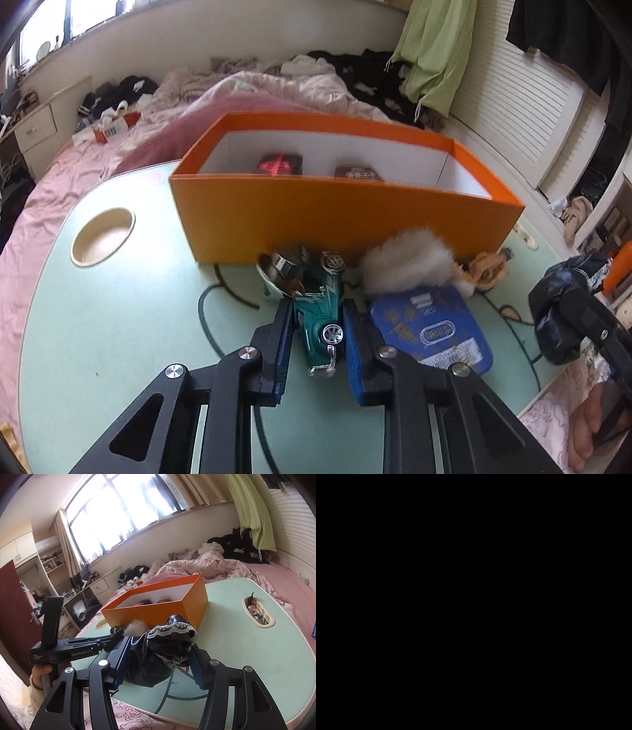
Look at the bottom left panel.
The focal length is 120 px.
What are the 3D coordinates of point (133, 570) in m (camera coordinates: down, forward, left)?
(-0.500, 1.528, 0.322)

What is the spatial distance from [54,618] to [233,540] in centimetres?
136.7

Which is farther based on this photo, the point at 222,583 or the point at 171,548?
the point at 171,548

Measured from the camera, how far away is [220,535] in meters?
1.008

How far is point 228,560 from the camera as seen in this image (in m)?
0.734

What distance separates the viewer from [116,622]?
0.853ft

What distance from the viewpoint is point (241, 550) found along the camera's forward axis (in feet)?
2.767

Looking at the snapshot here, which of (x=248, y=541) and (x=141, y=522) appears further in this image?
(x=141, y=522)

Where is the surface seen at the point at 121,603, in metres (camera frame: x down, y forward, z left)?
(-0.013, 0.358, 0.111)

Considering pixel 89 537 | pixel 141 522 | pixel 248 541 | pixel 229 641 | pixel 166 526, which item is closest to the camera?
pixel 229 641

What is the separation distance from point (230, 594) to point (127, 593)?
0.294 meters

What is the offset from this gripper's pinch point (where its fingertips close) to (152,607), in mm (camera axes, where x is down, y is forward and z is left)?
(-37, 56, 9)

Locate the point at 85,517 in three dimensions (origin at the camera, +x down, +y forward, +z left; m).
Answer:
(-1.622, 1.423, 1.302)

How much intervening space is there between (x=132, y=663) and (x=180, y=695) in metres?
0.069

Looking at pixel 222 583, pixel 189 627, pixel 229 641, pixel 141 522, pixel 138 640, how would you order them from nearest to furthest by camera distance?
pixel 189 627
pixel 138 640
pixel 229 641
pixel 222 583
pixel 141 522

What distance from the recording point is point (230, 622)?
17.5 centimetres

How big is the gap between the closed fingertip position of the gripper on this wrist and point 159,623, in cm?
6.8

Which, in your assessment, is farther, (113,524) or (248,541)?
(113,524)

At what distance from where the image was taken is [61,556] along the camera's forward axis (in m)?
1.821

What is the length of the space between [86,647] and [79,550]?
2.507m

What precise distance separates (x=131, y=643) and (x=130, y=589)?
28.3 cm

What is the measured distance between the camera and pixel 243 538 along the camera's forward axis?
29.39 inches

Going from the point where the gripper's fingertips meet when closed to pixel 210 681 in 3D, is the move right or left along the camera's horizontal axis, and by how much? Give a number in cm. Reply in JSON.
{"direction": "right", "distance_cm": 3.1}

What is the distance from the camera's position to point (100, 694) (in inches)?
1.78

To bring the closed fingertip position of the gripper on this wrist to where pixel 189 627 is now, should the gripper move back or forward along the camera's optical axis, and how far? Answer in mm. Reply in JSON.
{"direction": "back", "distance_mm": 45}

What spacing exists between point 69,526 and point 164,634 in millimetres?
2944

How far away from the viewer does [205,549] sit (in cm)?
96.2
